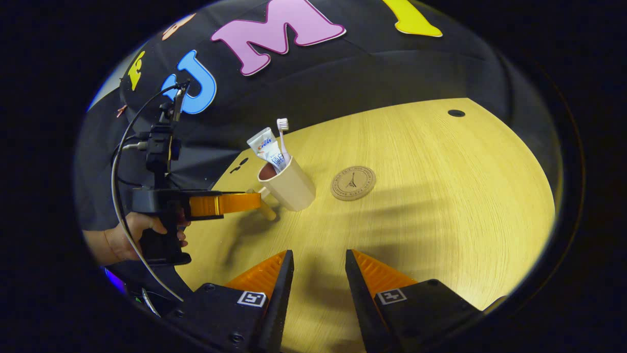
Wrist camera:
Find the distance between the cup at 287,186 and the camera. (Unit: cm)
27.8 centimeters

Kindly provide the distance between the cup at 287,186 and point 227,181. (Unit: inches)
19.6 inches

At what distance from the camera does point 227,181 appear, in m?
0.650 meters

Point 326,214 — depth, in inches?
11.0 inches

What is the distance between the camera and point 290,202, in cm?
30.0 centimeters

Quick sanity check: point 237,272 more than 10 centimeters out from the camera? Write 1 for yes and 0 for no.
1

